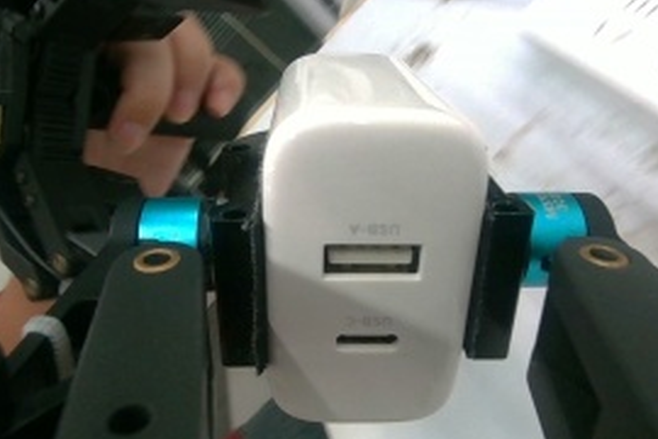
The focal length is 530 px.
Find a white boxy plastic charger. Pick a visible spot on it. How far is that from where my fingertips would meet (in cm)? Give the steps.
Where the fingertips would meet: pixel (348, 232), depth ≈ 11.2 cm
White boxy plastic charger: pixel (374, 181), depth ≈ 7.8 cm
Forward = object depth - fingertip depth = 7.8 - 11.2 = -3.4 cm
Right of the fingertips ≈ 0.1 cm
Down from the fingertips ≈ -1.0 cm
Total distance = sqrt(forward^2 + right^2 + down^2) = sqrt((-3.4)^2 + 0.1^2 + (-1.0)^2) = 3.5 cm
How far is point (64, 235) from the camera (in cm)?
15.3
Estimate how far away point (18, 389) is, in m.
0.06
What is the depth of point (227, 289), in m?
0.09
